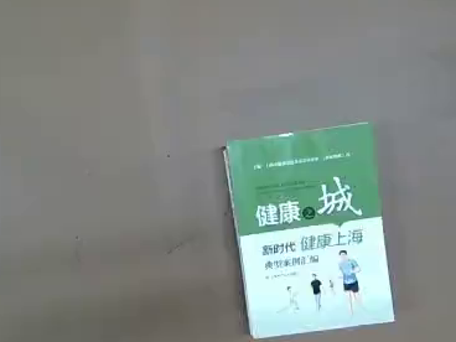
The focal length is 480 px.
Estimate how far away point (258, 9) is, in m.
0.602
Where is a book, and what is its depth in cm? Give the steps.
Pixel: (304, 188)
Edge pixels: (297, 132), (322, 330)
Size in pixels = √((322 − 297)² + (330 − 132)²) = 200 px
Physical size ≈ 24.0 cm
Distance = focal length × physical size ÷ size in pixels = 480 × 24.0 ÷ 200 = 57.6 cm
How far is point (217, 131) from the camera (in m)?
0.608
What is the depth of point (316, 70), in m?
0.607
